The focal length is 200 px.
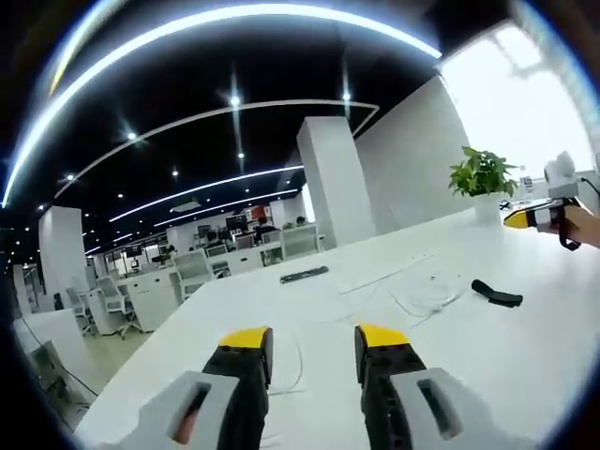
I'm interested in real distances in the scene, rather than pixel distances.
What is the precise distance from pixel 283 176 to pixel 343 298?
494.8cm

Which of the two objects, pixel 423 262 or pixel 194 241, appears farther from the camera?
pixel 194 241

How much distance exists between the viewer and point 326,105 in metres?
2.682

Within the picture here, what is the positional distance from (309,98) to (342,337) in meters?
3.020

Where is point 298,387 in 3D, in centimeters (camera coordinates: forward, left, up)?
(15.0, 1.0, -14.8)

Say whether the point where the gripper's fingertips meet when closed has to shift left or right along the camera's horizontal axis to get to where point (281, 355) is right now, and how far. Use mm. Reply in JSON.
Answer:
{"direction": "left", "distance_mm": 33}

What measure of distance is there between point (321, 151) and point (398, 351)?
9.580 feet

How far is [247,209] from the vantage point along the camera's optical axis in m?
5.034

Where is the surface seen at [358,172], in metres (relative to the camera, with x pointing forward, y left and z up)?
(2.838, -0.746, 0.940)

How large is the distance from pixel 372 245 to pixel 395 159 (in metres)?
2.662

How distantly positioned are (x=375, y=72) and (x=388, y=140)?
1.243 meters

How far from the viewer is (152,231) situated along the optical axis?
4392 millimetres

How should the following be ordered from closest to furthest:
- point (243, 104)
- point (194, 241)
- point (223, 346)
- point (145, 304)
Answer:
1. point (223, 346)
2. point (145, 304)
3. point (243, 104)
4. point (194, 241)

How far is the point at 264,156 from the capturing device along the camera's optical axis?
13.196 feet

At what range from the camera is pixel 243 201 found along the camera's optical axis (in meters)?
5.020

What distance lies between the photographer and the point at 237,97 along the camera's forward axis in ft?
6.798

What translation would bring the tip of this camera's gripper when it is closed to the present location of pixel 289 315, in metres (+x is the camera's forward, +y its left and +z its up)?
(0.222, 0.035, -0.099)

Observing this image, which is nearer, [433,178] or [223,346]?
[223,346]

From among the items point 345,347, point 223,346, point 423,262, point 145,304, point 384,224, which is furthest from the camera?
point 384,224

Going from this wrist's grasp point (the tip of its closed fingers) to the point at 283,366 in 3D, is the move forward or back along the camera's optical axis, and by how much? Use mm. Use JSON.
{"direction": "forward", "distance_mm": 70}

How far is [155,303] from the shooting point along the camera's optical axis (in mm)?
1830

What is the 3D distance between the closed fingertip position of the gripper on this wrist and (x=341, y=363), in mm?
110

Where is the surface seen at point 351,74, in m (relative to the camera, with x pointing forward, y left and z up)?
(1.949, -0.555, 2.134)

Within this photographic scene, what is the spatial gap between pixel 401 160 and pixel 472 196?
7.981ft

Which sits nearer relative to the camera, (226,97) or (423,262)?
(423,262)

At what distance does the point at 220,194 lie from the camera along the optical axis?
16.005 feet

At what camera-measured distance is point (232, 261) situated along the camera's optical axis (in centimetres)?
212.0
